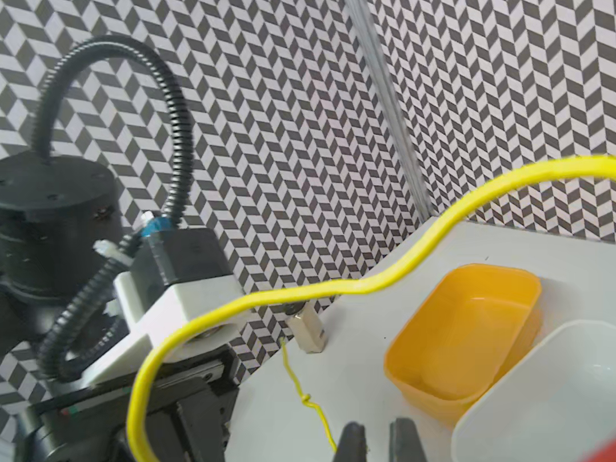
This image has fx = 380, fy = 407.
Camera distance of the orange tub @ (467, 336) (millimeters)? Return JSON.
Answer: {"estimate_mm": 643}
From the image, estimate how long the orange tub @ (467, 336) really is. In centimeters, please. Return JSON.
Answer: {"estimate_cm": 26.8}
